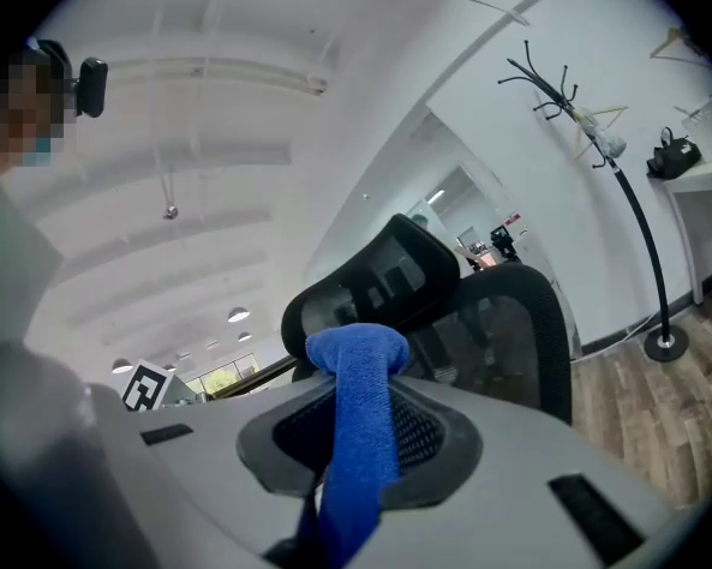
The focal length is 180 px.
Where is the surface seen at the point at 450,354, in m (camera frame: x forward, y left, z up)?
(0.241, -0.141, -0.105)

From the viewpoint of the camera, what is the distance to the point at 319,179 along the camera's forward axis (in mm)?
2099

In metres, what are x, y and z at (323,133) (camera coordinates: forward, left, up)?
(1.801, 0.402, 1.807)

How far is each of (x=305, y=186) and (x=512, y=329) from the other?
9.070 feet

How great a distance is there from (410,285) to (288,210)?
327.4 cm

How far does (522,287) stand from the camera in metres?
0.177

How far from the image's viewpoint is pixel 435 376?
25.4cm

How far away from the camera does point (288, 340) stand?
1.187 ft

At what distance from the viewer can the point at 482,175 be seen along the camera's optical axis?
7.408 ft

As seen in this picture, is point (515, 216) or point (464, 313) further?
point (515, 216)

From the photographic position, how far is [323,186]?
6.867 ft

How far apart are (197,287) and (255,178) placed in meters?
3.248

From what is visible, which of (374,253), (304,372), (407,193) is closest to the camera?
(374,253)

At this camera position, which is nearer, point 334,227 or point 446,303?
point 446,303

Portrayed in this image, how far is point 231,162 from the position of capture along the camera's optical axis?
6.342 feet

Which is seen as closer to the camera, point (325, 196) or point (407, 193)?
point (325, 196)

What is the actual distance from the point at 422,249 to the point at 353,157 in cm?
187.1

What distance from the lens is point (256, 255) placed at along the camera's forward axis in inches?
167.69

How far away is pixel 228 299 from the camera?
485.7 centimetres

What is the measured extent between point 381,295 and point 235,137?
2.933 meters

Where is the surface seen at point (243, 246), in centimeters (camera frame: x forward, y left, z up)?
(375.9, 258.8, 86.7)

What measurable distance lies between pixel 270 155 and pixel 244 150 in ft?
1.304

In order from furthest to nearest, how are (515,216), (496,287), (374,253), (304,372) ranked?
1. (515,216)
2. (304,372)
3. (374,253)
4. (496,287)
